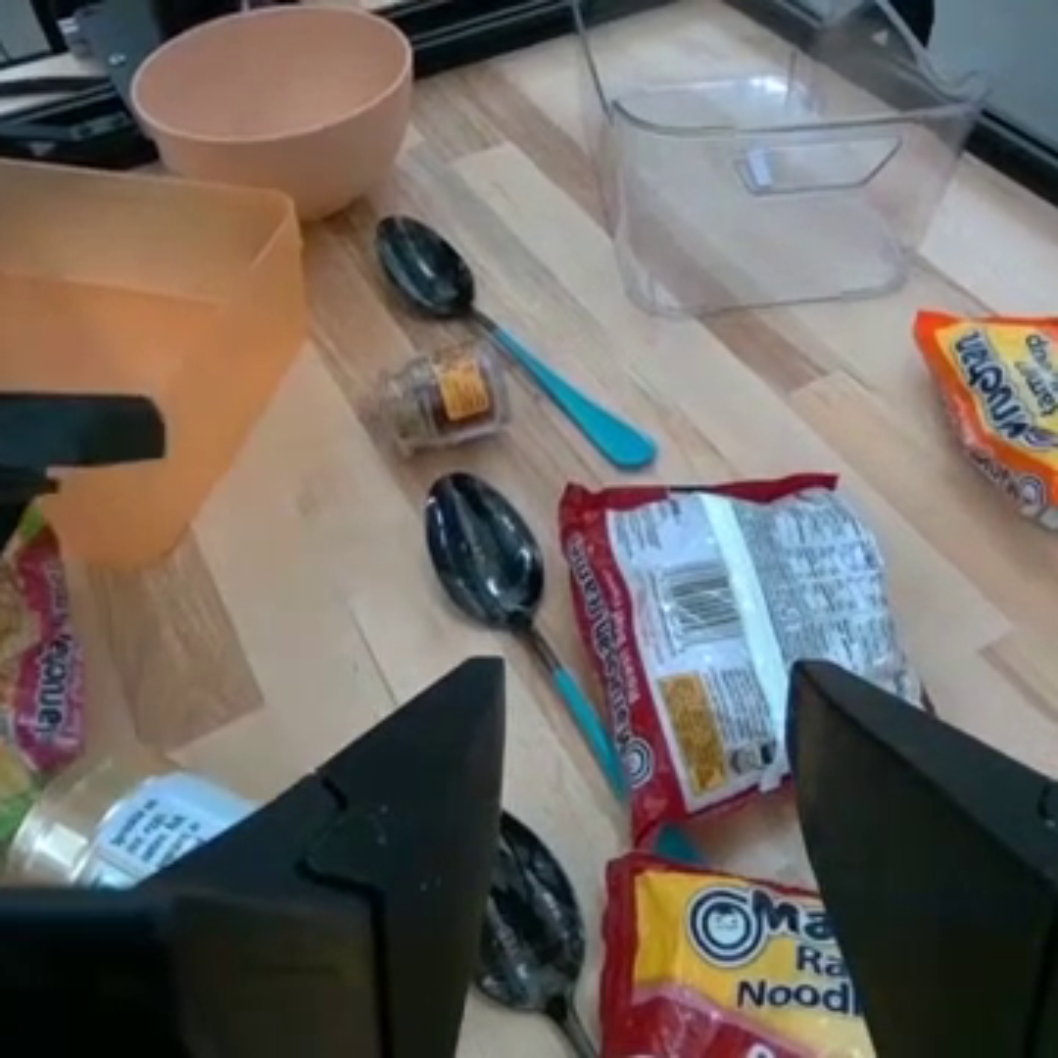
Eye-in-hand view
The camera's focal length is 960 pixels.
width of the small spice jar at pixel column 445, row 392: 3.9 centimeters
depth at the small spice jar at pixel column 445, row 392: 40.9 centimeters
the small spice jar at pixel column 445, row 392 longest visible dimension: 5.9 centimeters
